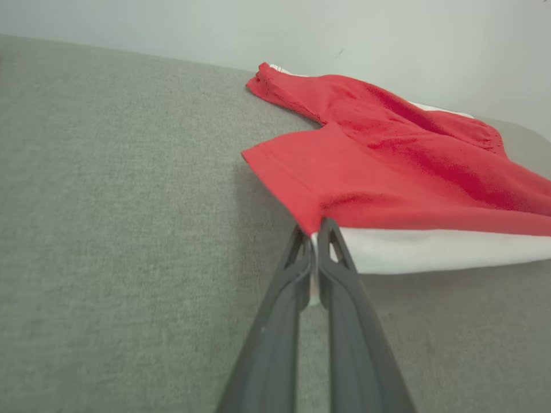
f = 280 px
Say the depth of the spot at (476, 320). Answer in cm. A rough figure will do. Somewhere near 17 centimetres.
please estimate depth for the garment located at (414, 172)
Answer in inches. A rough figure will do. Approximately 10 inches.
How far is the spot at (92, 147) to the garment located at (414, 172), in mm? Roughly 257 millimetres.
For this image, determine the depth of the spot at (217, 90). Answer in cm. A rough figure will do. Its depth is about 29 centimetres.
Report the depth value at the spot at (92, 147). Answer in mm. I'd estimate 202 millimetres.
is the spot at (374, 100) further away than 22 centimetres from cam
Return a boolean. true
